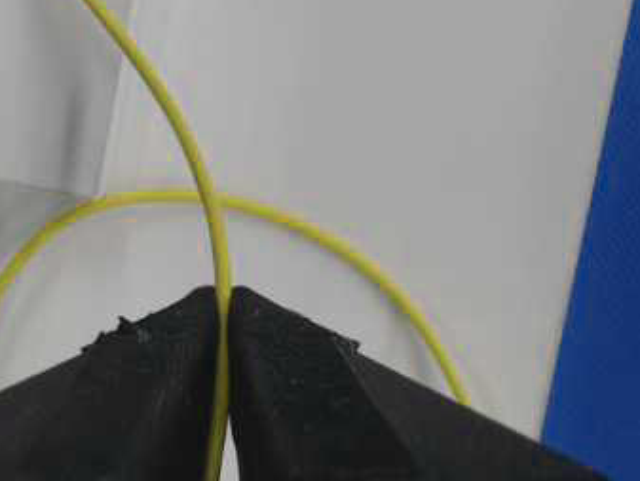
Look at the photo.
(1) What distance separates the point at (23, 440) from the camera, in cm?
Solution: 8.4 cm
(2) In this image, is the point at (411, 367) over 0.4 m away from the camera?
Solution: No
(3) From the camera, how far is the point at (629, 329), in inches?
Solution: 9.4 in
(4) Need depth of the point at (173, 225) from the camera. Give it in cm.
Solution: 22.0 cm
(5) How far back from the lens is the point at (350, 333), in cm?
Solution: 22.5 cm
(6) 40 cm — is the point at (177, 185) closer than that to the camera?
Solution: Yes
